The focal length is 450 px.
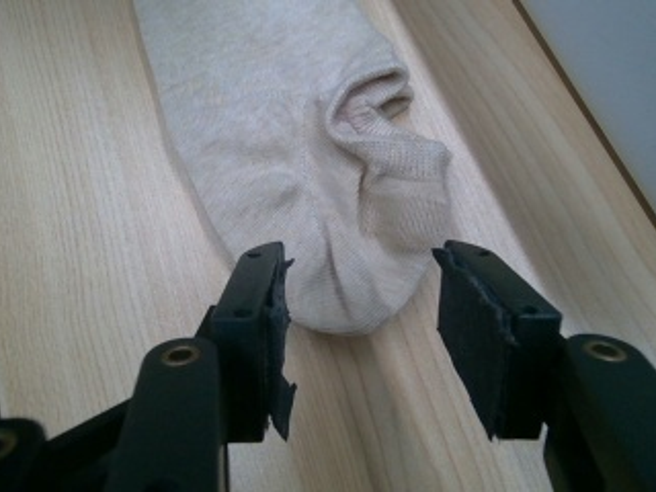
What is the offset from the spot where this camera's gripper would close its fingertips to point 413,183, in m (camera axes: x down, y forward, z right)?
(-0.026, 0.028, 0.019)

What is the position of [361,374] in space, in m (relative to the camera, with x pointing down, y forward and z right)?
(0.040, 0.140, 0.011)

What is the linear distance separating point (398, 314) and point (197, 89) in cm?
11.1

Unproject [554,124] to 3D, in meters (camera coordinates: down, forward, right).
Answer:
(-0.045, 0.163, 0.083)

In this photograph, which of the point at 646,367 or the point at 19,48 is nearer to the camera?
the point at 646,367

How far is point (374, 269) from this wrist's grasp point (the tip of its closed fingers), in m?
0.032

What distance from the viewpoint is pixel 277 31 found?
175 mm

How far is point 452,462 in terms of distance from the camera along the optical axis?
132mm

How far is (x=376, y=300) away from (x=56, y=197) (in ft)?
0.389

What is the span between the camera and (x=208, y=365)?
6.7 centimetres

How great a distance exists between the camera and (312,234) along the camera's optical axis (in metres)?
0.148

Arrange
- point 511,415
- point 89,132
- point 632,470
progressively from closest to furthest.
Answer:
1. point 632,470
2. point 511,415
3. point 89,132

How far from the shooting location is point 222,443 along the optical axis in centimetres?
5.5

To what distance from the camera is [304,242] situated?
0.148 meters

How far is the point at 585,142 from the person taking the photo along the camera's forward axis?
16.0 cm

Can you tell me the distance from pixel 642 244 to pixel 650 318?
25 millimetres

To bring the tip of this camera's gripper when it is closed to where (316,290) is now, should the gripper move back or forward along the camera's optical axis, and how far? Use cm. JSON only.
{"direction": "forward", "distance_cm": 3.0}

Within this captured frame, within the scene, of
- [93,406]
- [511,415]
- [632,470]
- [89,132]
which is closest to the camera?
[632,470]

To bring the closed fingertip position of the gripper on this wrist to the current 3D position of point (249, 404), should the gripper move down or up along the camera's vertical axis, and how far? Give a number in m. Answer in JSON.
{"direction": "down", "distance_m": 0.020}

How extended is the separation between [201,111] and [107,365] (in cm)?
9.4

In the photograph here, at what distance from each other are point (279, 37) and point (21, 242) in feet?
0.397

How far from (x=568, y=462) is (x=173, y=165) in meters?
0.146

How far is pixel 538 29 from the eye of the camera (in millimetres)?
174

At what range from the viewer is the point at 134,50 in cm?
17.5

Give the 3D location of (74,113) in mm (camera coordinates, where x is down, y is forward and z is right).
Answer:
(-50, 167, -96)

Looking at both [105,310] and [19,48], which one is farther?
[19,48]
